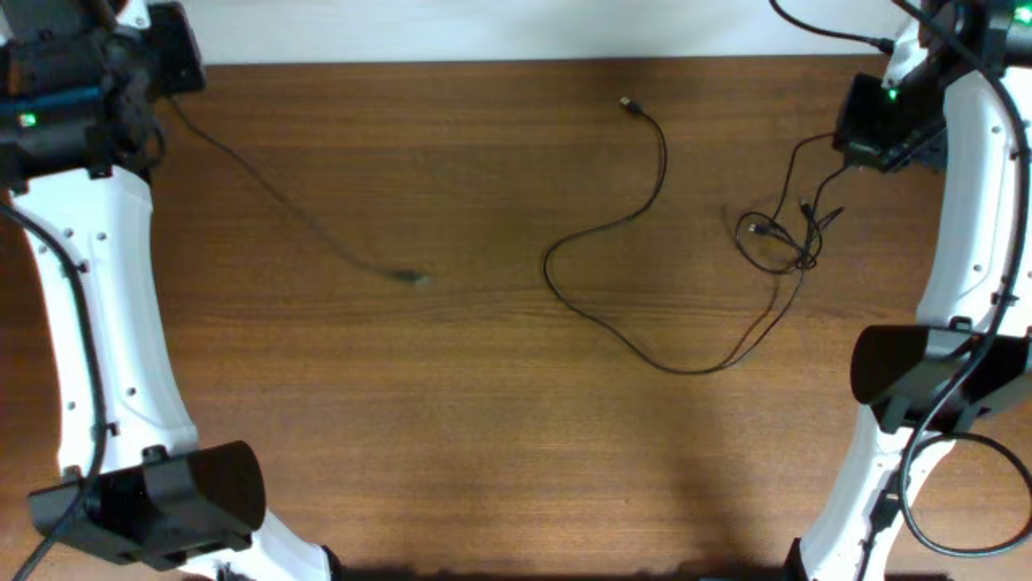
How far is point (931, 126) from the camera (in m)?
0.62
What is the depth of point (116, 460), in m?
0.42
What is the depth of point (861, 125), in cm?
67.3
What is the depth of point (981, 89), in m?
0.50
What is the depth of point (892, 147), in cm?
66.7
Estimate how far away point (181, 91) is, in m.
0.61
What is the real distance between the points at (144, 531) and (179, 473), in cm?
8.7
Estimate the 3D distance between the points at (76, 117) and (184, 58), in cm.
18.2
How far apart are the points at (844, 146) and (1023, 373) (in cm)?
27.3
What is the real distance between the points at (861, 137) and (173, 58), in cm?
60.1
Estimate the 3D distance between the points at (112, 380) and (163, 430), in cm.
4.1
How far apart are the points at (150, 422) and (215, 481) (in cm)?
5.4
